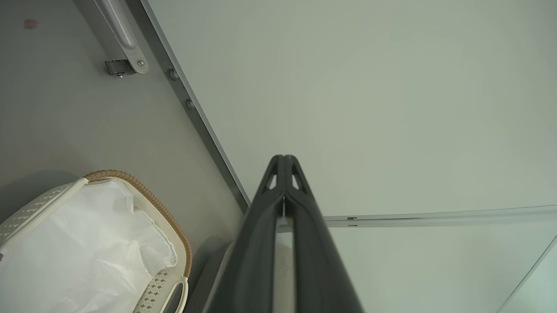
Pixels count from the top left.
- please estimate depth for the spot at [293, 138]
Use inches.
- Looks like 26.7 inches.
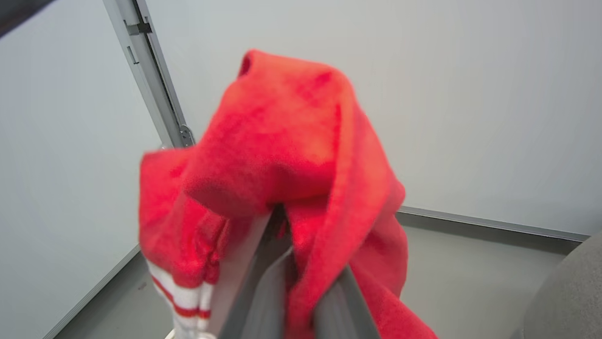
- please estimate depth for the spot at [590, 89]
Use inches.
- Looks like 18.0 inches.
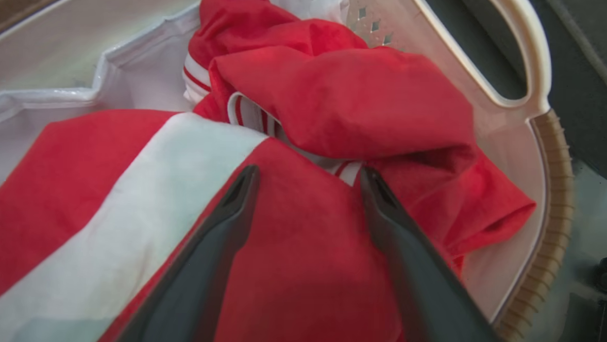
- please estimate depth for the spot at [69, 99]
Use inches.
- Looks like 4.7 inches.
